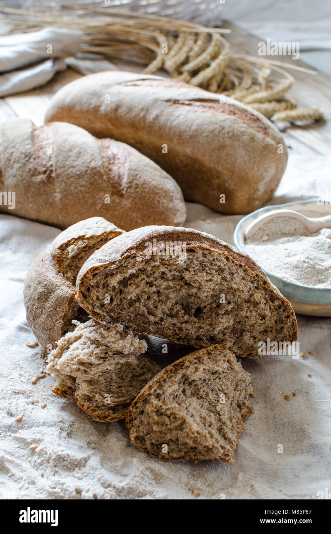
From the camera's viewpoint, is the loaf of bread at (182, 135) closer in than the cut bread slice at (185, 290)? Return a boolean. false
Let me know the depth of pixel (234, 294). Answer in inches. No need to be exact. 17 inches
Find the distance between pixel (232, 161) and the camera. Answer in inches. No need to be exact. 23 inches
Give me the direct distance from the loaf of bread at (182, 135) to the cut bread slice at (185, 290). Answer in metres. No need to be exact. 0.22 metres
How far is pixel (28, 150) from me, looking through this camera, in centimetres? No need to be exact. 58 centimetres
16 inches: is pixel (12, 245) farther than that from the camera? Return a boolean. true
